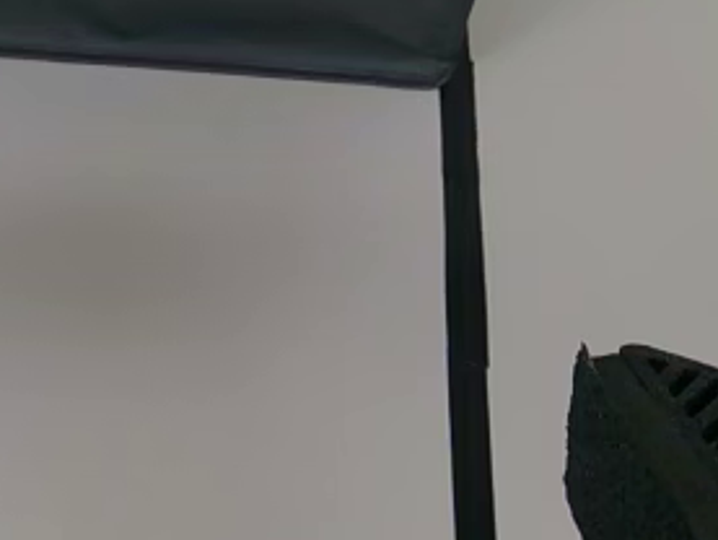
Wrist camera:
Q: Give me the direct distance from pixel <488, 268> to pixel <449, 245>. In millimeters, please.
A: 22 millimeters
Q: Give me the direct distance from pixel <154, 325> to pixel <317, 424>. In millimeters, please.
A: 88 millimeters
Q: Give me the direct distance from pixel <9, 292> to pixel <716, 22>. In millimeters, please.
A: 420 millimeters
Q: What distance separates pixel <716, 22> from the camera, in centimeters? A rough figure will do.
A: 60 centimeters
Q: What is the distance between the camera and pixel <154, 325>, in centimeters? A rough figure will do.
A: 47 centimeters
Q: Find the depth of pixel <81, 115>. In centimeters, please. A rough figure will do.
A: 51 centimeters
